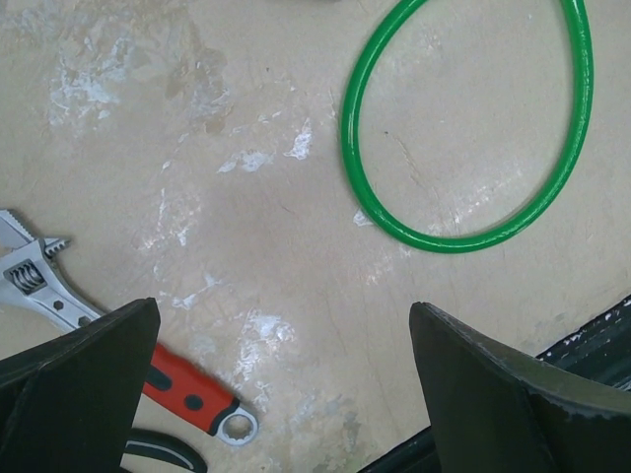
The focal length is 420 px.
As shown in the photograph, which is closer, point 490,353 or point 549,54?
point 490,353

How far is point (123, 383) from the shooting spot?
0.382ft

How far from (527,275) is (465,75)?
0.538 ft

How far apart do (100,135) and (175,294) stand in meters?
0.122

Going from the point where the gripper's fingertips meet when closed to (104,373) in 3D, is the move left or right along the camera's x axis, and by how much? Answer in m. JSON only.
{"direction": "left", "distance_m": 0.042}

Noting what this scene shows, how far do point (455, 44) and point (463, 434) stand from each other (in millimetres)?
288

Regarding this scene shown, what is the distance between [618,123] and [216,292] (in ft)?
1.108

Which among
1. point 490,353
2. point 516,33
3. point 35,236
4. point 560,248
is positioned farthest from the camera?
point 560,248

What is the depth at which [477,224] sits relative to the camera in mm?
331

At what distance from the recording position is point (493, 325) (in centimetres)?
34.5

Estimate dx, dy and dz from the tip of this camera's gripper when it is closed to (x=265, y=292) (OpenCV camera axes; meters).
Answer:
(-0.026, 0.016, 0.169)

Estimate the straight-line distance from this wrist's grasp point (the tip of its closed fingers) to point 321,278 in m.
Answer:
0.174

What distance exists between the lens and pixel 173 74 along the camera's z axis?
0.944 ft

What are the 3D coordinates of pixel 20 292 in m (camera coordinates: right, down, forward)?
(-0.202, 0.038, 0.282)

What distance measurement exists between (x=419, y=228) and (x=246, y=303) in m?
0.142

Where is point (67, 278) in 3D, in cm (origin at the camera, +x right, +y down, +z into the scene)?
(-17.7, 3.0, 29.6)

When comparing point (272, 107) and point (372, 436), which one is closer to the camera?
point (272, 107)

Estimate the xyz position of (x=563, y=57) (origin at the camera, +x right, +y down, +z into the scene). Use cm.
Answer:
(18.7, -13.5, 32.2)

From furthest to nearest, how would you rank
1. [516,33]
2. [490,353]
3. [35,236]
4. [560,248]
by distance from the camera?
[560,248] > [516,33] > [35,236] > [490,353]

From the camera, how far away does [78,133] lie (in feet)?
0.933

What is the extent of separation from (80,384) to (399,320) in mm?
270

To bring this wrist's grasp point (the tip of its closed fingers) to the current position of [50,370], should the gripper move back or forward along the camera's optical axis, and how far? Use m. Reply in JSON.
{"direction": "back", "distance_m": 0.065}

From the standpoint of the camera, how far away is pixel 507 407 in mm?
80

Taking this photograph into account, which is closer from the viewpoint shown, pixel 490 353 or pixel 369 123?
pixel 490 353

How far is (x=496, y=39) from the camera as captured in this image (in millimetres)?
314

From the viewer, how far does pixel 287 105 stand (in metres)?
0.300

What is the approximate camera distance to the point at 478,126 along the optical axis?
32.1 cm
